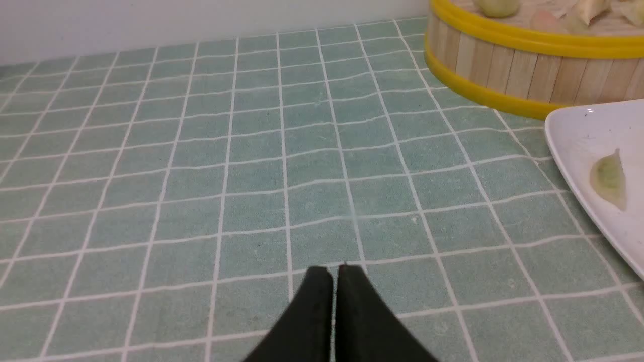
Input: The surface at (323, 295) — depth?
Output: approximately 0.098m
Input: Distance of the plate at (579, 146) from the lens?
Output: approximately 0.352m
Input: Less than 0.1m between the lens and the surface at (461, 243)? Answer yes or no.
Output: no
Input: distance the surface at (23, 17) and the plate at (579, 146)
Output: approximately 0.579m
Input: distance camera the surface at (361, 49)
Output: approximately 0.506m
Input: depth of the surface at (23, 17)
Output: approximately 0.510m
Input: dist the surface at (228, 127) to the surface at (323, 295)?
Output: approximately 0.335m
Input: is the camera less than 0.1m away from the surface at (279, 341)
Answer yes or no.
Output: yes
